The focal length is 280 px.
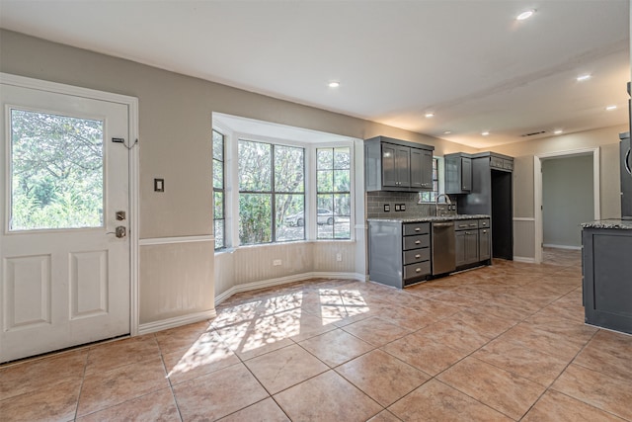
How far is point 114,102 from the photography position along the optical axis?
8.10 feet

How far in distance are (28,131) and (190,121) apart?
3.93 ft

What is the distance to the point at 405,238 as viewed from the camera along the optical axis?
389 cm

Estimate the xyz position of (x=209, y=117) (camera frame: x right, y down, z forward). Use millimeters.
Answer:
(-1114, -985, 2943)

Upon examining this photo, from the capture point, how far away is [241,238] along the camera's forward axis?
3988mm

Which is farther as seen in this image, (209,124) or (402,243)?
(402,243)

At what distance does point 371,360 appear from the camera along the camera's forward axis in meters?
2.05

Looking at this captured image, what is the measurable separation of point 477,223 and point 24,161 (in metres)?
5.92

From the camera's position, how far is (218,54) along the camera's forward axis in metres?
2.46

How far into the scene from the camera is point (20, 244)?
2.13 metres

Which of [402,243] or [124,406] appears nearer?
[124,406]

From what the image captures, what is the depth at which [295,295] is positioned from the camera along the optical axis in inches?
142

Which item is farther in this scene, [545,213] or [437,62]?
[545,213]

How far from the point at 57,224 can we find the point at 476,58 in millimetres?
3878

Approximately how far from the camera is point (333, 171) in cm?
455

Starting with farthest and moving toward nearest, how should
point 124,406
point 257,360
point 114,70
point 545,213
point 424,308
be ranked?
point 545,213 → point 424,308 → point 114,70 → point 257,360 → point 124,406

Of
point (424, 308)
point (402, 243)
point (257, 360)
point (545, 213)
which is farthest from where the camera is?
point (545, 213)

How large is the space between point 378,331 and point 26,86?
347cm

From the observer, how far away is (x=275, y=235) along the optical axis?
170 inches

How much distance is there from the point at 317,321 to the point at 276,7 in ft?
8.65

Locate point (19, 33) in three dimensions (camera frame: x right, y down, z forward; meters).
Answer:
(-2.25, -1.35, 2.12)

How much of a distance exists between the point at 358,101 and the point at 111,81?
2.63m

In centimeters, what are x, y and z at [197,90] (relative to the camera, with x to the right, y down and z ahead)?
(-121, -124, 288)
